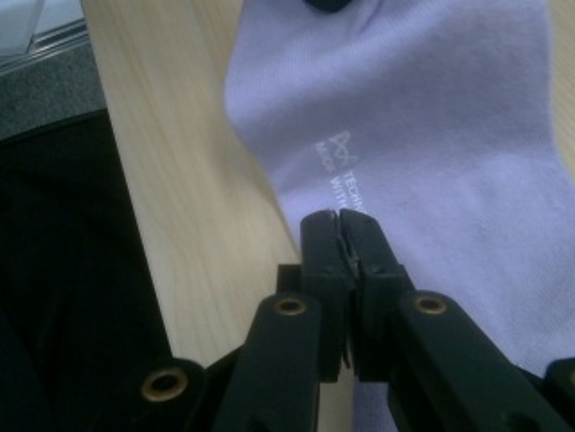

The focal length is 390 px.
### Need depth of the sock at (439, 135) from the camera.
0.122 m

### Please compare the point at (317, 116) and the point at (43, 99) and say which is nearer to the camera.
The point at (317, 116)

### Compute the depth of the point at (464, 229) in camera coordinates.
0.116 m

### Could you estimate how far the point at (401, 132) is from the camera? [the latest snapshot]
0.122 m

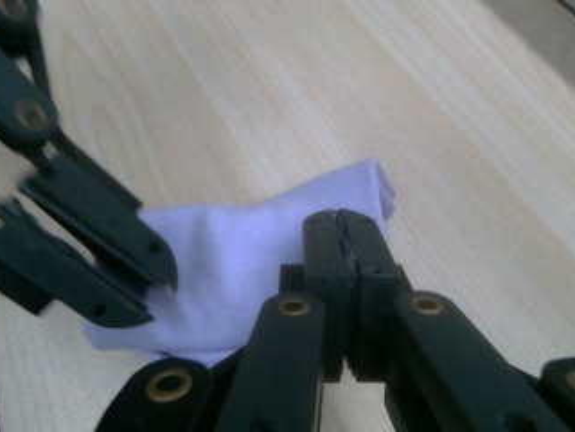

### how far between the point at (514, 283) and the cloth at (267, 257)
0.088 m

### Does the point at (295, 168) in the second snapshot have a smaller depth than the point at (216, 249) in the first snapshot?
No

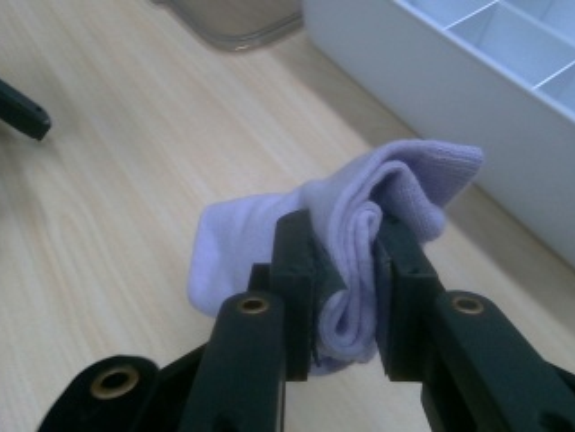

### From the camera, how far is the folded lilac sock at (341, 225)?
0.083 m

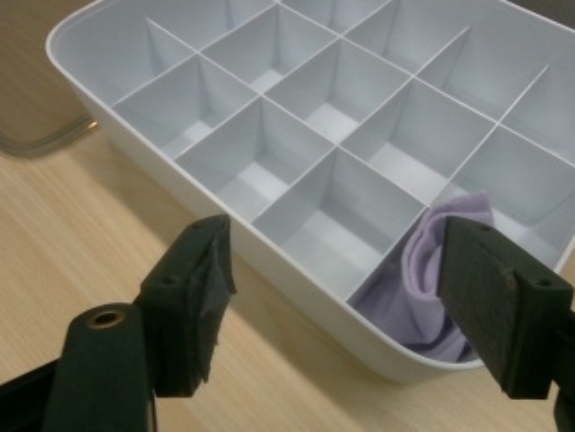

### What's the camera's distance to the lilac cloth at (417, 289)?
0.167 m

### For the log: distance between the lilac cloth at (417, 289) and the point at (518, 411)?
0.106 m

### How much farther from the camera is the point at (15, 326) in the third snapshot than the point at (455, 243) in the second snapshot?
0.068 m

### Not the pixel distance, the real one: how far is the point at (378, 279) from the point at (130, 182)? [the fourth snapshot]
0.186 m

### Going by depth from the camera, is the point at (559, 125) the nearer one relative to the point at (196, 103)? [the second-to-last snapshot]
Yes

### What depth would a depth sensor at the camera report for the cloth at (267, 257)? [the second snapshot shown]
0.103 m

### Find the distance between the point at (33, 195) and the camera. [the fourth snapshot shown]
0.279 m

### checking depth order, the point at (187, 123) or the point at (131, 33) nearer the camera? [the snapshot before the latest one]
The point at (187, 123)

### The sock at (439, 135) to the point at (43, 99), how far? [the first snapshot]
1.129 m

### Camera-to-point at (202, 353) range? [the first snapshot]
0.111 m

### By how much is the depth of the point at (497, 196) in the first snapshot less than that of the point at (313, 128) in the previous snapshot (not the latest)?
0.140 m

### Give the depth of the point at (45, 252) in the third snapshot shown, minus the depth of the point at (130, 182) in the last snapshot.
-0.057 m

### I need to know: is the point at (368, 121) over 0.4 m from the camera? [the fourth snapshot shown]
No

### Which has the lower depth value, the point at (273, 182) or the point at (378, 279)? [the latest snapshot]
The point at (378, 279)

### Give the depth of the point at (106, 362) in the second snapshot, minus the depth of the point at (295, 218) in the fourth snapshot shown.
-0.114 m

